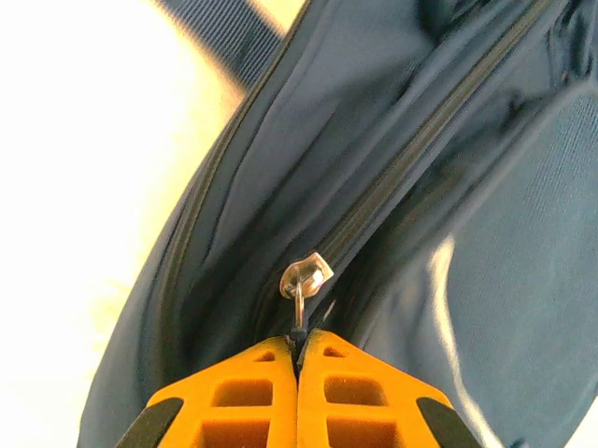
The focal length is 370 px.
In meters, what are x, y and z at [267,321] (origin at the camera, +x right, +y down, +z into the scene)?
(-0.011, 0.033, 0.122)

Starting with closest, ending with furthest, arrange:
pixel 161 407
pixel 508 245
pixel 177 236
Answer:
pixel 161 407 → pixel 177 236 → pixel 508 245

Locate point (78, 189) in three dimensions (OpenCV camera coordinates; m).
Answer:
(-0.075, -0.011, 0.123)

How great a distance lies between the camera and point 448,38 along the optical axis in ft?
0.441

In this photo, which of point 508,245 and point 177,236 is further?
point 508,245

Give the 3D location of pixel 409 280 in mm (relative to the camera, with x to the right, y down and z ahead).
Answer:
(45, 24, 152)

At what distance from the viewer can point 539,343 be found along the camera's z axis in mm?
199

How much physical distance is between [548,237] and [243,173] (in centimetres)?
15.6

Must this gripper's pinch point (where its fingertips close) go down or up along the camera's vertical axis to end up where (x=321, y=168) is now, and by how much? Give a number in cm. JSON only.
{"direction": "up", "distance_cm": 5.5}

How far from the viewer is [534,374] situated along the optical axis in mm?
206

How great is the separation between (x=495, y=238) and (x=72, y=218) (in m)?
0.175

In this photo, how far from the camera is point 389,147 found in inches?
5.10

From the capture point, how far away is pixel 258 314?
0.400ft

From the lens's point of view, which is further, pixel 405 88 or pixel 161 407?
pixel 405 88

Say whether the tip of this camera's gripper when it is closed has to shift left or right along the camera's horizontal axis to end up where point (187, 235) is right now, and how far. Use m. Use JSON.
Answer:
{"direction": "left", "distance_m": 0.036}

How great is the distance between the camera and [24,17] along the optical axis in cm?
10.6

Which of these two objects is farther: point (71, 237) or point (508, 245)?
point (508, 245)

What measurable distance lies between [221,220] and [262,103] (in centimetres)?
3.9

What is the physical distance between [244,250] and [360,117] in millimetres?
62

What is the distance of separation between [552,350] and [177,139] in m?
0.226

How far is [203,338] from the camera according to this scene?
0.121m

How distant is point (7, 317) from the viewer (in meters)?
0.122

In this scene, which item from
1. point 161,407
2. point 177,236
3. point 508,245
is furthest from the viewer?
point 508,245

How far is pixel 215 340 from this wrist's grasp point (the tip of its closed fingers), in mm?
40

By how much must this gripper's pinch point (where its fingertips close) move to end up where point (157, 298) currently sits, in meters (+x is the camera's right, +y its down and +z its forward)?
(-0.045, -0.013, 0.019)

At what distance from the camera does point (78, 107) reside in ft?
0.385

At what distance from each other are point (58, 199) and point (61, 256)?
0.065 ft
